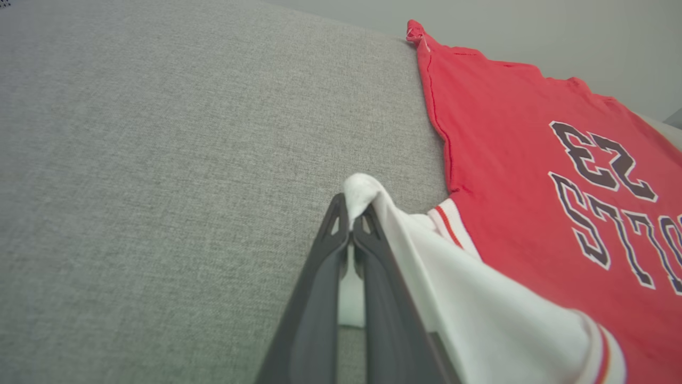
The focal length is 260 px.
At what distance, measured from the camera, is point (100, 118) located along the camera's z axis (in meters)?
0.140

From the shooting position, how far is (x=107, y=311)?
0.305 feet

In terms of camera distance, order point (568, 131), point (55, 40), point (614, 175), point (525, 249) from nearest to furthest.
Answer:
point (525, 249)
point (55, 40)
point (614, 175)
point (568, 131)

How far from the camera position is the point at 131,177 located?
12.4 cm

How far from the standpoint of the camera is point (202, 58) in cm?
19.2

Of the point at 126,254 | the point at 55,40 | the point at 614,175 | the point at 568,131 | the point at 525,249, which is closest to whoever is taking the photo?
the point at 126,254

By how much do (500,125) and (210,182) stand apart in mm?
221

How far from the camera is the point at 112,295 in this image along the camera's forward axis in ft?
0.315

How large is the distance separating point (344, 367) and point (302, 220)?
2.54 inches

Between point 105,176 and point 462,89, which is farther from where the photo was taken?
point 462,89

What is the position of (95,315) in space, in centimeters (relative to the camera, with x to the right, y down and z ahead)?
(-9.1, 4.9, 9.1)

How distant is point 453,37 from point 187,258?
2.045ft

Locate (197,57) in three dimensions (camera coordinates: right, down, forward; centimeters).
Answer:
(-10.6, -9.4, 19.1)

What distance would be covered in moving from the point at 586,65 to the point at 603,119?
1.248 feet

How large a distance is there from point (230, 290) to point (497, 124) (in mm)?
227

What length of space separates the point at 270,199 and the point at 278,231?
0.018m

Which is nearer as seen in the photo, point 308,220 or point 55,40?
point 308,220

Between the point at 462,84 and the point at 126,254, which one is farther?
the point at 462,84

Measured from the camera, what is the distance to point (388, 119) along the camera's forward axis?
18.9cm

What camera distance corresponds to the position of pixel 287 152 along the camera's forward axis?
0.152 meters

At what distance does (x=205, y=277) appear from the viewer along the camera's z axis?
0.349ft

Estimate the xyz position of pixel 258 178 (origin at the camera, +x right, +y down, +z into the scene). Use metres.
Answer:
(-0.043, -0.003, 0.137)

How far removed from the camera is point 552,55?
1.758 ft
